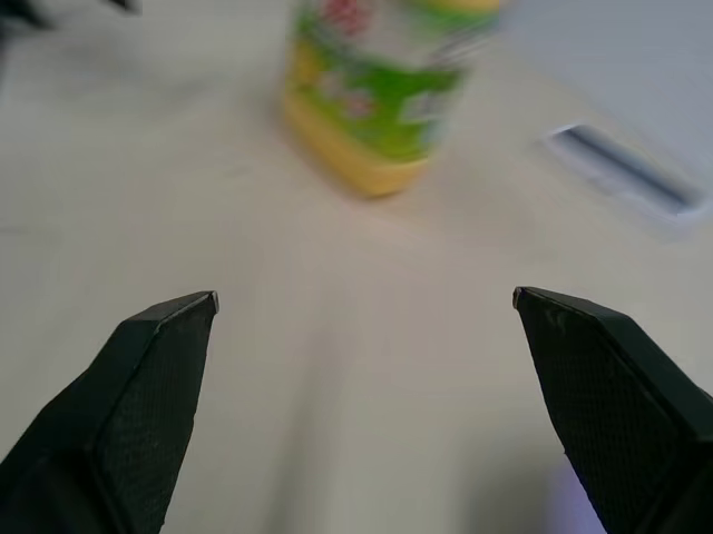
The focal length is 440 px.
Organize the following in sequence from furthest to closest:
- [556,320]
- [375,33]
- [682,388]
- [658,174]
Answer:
[658,174], [375,33], [556,320], [682,388]

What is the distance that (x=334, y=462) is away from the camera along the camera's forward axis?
0.178 metres

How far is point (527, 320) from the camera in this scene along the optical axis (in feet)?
0.318

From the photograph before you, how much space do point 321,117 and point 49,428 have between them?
0.270m

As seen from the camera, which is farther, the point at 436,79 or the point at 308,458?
the point at 436,79

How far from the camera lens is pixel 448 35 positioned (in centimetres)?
23.1

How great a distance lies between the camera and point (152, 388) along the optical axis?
0.067 metres

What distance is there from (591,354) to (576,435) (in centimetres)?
1.6

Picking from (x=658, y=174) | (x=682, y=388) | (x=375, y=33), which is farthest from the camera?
(x=658, y=174)

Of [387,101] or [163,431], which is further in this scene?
[387,101]

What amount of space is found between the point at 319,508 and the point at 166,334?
0.121 metres

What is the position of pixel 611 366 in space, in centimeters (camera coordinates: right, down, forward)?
(4.0, 1.6, 6.7)

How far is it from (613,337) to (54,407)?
81 millimetres

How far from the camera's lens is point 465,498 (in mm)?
174

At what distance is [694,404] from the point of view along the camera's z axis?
2.29 inches

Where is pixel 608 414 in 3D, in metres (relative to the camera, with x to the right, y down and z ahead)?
(0.040, 0.023, 0.068)

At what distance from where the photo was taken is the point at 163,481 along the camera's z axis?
0.231ft

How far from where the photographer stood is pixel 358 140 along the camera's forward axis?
11.09 inches

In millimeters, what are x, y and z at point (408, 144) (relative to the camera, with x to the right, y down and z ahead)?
(36, -76, 273)

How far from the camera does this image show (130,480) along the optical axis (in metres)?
0.061

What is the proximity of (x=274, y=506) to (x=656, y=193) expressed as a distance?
1.511ft
